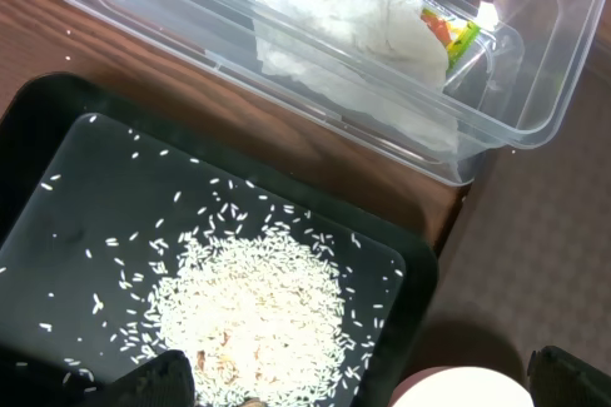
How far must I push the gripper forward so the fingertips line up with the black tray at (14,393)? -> 4.0 in.
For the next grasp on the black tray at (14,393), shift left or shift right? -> Left.
